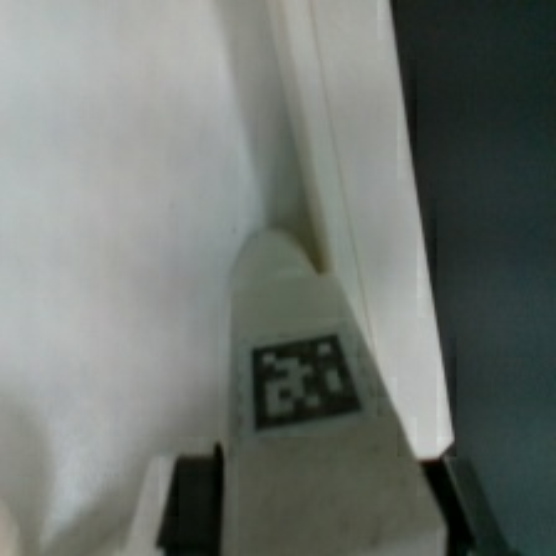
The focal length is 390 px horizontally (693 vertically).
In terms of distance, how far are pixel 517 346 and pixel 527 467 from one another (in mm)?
38

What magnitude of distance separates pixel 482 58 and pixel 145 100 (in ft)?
0.384

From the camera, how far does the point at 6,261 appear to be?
120 mm

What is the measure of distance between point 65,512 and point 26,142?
0.072 m

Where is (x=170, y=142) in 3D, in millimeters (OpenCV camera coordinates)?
(-35, -23, 123)

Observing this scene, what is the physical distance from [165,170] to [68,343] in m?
0.045

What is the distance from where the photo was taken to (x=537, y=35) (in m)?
0.144

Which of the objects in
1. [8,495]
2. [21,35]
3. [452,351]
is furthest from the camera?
[452,351]

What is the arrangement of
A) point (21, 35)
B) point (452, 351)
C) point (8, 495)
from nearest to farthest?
1. point (21, 35)
2. point (8, 495)
3. point (452, 351)

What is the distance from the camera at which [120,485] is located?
0.140 metres

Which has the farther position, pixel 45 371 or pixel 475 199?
pixel 475 199

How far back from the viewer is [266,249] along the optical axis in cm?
12.4

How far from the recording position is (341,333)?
3.22 inches

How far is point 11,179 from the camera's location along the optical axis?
116mm

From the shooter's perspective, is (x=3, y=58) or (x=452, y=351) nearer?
(x=3, y=58)

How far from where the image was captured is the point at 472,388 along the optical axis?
0.550ft

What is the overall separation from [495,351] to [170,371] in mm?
132

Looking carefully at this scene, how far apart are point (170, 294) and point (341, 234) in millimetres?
59

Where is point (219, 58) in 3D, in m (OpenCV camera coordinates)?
(-0.019, -0.037, 0.121)

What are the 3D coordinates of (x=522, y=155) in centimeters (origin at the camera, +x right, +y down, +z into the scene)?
(9.3, -2.6, 15.2)

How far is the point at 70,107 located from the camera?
11.6 centimetres

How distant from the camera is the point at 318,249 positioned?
5.13 inches

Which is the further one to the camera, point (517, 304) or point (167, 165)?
point (517, 304)
